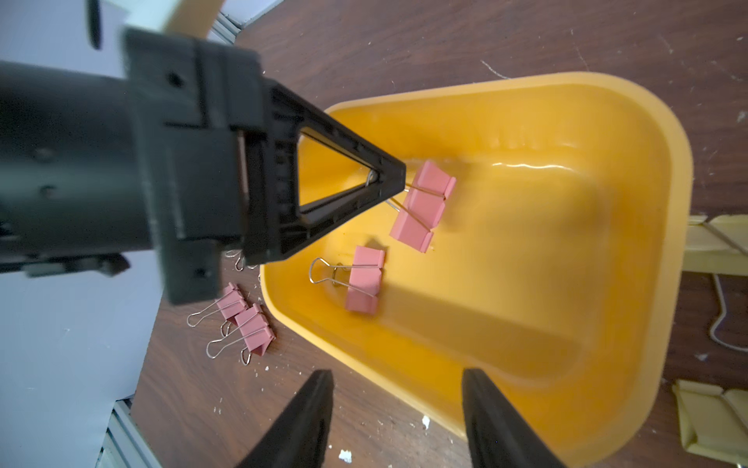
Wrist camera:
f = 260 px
What sign is the storage box at <684, 162>'s horizontal offset from centre if leftward counts as positive, positive or negative? Answer: Negative
For someone being photographed and looking back at this camera, is the storage box at <684, 162> on their right or left? Answer: Left
